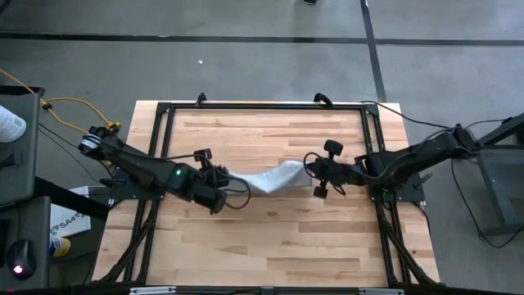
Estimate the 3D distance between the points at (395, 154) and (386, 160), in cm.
2.8
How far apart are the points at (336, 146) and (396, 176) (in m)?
0.250
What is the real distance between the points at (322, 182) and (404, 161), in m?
0.241
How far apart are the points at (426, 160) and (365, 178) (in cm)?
24.7
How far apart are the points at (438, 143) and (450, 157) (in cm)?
10.3
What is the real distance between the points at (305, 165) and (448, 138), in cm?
40.7
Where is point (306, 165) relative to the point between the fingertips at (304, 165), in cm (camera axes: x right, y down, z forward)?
0.5, 0.0, -0.5
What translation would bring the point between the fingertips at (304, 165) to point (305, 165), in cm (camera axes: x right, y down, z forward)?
0.1, -0.3, -0.8
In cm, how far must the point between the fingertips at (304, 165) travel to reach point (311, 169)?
3.9
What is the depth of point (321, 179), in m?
0.760
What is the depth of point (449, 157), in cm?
74.2
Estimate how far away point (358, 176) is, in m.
0.717
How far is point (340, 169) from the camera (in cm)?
69.8
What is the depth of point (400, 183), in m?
0.888
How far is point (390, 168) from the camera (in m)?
0.694
